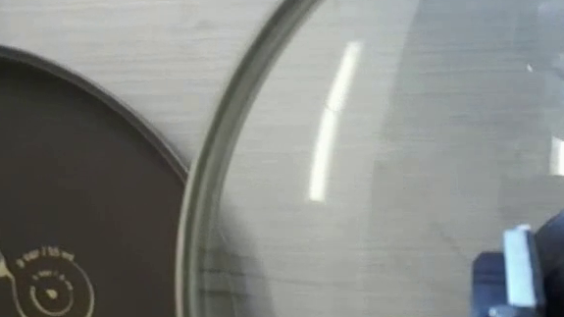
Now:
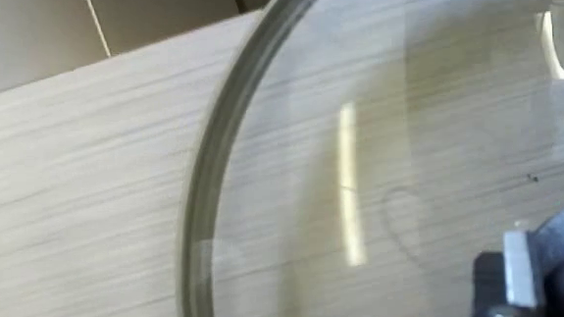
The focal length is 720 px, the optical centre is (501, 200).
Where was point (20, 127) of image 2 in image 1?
out of view
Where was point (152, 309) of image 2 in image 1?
out of view
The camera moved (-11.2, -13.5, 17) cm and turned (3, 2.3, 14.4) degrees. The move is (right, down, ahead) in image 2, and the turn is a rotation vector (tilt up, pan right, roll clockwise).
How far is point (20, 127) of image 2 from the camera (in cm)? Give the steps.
Match in image 1: out of view, so can't triangulate
Depth by eye ~ 23.8 cm
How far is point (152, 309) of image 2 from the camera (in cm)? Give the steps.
Match in image 1: out of view, so can't triangulate
Depth by eye ~ 24.7 cm
